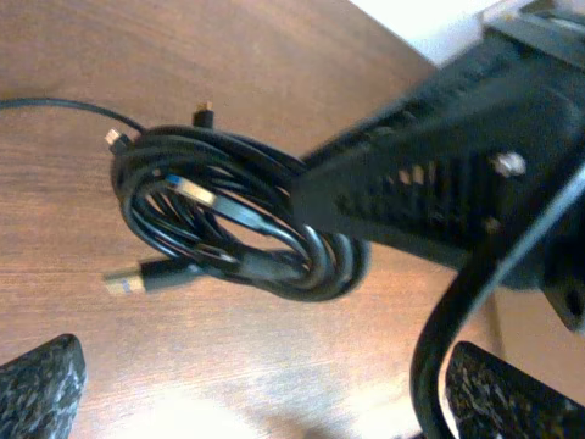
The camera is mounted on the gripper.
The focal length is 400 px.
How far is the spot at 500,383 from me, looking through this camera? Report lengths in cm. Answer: 7.9 cm
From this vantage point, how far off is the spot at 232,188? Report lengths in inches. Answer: 5.5 in
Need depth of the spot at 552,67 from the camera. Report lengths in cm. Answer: 10.2 cm
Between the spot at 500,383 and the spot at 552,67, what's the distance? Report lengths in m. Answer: 0.078 m
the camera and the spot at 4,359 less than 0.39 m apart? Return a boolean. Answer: true
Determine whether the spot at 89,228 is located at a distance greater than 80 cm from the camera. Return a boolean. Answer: false
